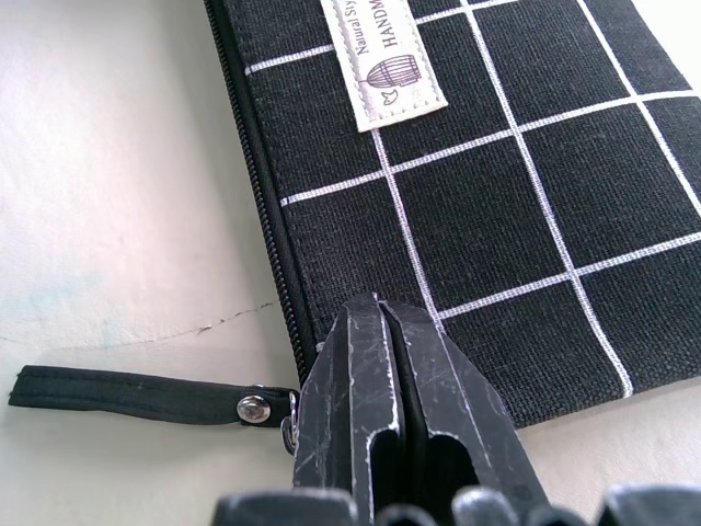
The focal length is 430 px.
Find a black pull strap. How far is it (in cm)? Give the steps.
Position in the image: (47, 388)
Edge pixels: (149, 419), (153, 376)
Apparent span = sqrt((153 - 149)**2 + (419 - 376)**2) = 43 px
Real span ~ 1.1 cm
Distance = focal length * real span / apparent span = 430 * 1.1 / 43 = 11.0 cm
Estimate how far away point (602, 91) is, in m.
0.124
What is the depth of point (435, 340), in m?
0.074
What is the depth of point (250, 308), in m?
0.128
